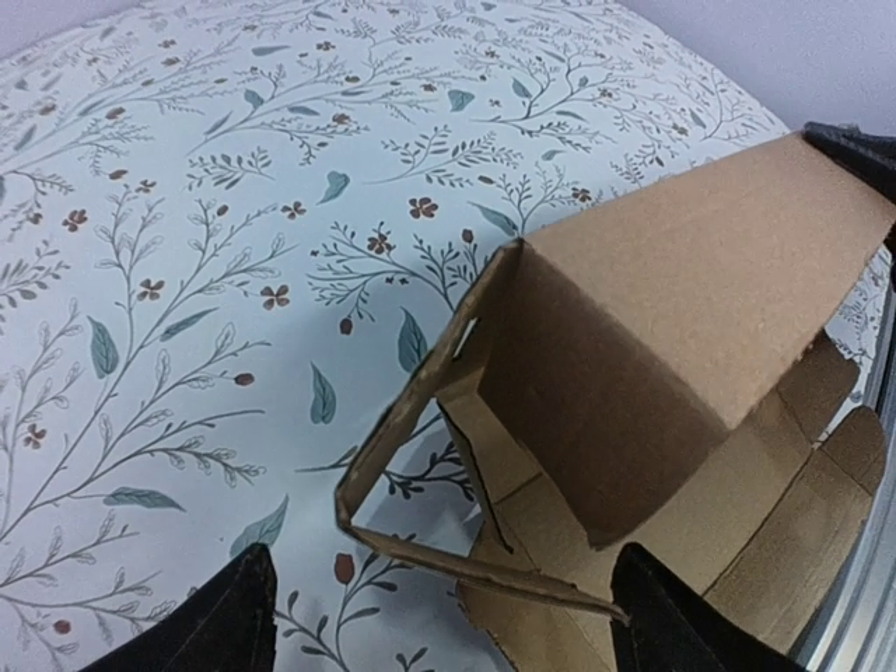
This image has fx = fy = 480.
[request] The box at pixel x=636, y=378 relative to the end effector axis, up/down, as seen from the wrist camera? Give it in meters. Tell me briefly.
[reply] Target offset 0.050 m up.
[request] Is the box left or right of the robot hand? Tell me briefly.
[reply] Right, no doubt.
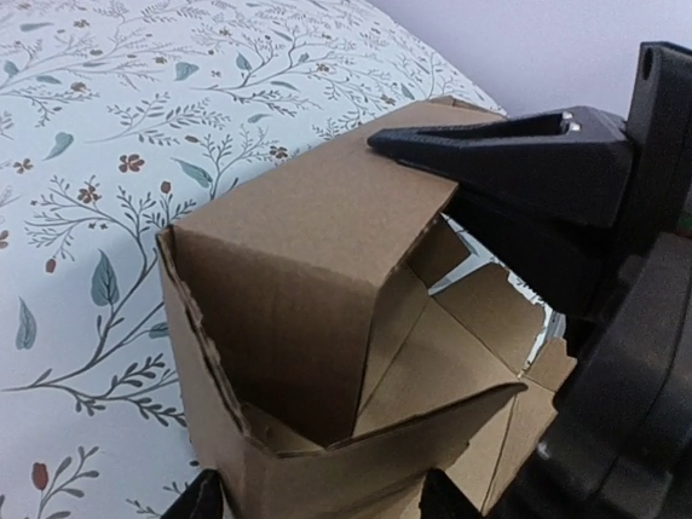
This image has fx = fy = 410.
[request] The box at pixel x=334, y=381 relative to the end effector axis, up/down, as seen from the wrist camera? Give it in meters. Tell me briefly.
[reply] Target offset 0.039 m up.
